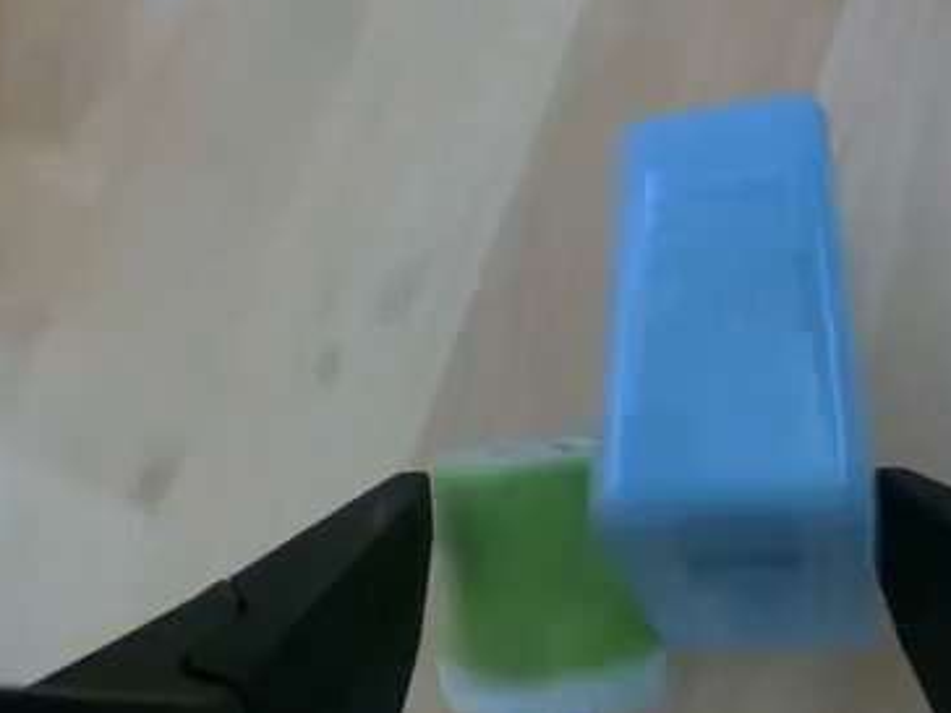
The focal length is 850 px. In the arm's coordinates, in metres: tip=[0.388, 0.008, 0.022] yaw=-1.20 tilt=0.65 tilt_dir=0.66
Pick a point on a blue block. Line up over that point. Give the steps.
Blue block: pixel (732, 343)
Going straight down, the gripper lands at: (647, 499)
Offset right in the image ~ 0.013 m
Offset up in the image ~ 0.012 m
Image right, in the arm's axes = (cos(yaw), sin(yaw)) = (cos(-1.20), sin(-1.20)) = (0.362, -0.932)
Image up, in the arm's axes = (-sin(yaw), cos(yaw)) = (0.932, 0.362)
Move = offset right * image right + offset up * image up = 0.013 * (0.362, -0.932) + 0.012 * (0.932, 0.362) = (0.016, -0.008) m
Goal = tip + move = (0.388, 0.008) + (0.016, -0.008) = (0.404, 0.000) m
Distance to move = sqrt(0.016**2 + (-0.008)**2) = 0.018 m
Lined up already (within 0.02 m)? 0.018 < 0.02, so yes
